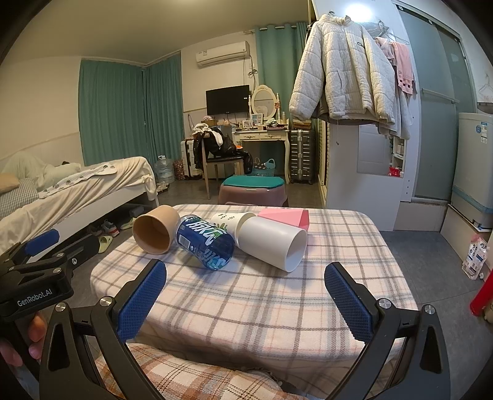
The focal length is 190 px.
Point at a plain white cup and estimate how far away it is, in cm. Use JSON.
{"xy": [278, 243], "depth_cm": 27.1}
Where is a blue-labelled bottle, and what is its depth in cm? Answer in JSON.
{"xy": [206, 241], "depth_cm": 28.0}
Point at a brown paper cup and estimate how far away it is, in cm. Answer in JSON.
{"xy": [154, 228], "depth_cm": 41.0}
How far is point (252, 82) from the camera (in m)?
2.434
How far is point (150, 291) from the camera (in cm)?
8.4
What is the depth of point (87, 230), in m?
1.255
